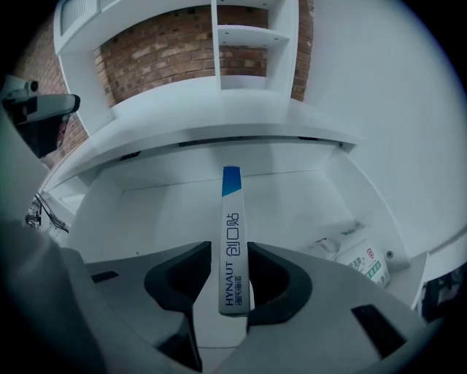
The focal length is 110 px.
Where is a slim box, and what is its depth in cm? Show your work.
Pixel: (234, 245)
Endpoints: (220, 241), (246, 241)
Size in pixels = 246 - 220 = 26 px
Physical size ≈ 2.1 cm
Distance = focal length * physical size / size in pixels = 110 * 2.1 / 26 = 8.9 cm
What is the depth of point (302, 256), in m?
0.06
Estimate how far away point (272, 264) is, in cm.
6.1
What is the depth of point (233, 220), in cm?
9.7
